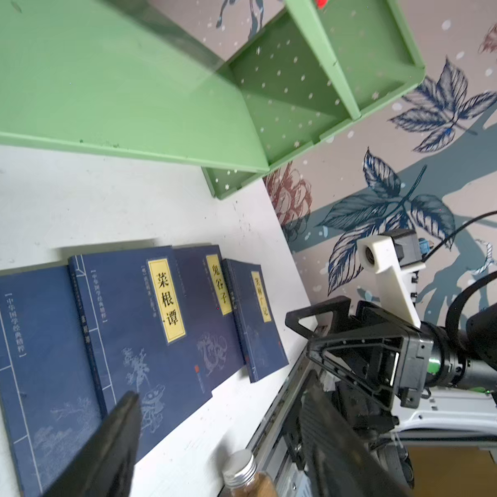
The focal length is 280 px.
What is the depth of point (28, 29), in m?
0.183
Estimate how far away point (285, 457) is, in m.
0.452
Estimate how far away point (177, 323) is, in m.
0.344
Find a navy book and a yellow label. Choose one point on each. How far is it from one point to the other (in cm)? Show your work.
Navy book: at (27, 302), depth ≈ 23.4 cm
Yellow label: at (160, 268), depth ≈ 34.7 cm
Gap in the image plane ≈ 8.9 cm
Depth gap = 34.7 − 23.4 = 11.3 cm
Total distance = √(gap in the image plane² + depth gap²) = √(8.9² + 11.3²) = 14.4 cm
